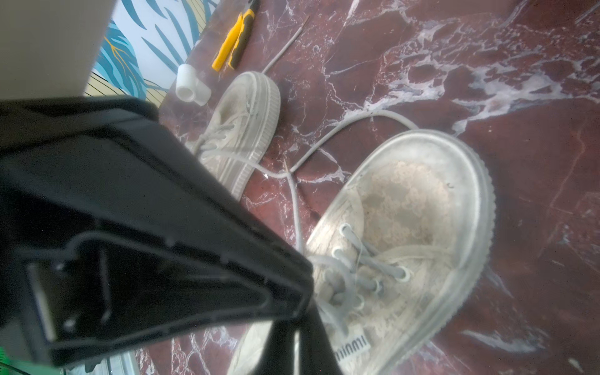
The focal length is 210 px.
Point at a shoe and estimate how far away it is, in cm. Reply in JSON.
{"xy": [240, 129], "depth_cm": 25.6}
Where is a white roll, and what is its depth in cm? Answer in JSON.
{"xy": [192, 90], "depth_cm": 38.9}
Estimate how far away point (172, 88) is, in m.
0.553
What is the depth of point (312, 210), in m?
0.221
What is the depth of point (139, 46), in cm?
53.9
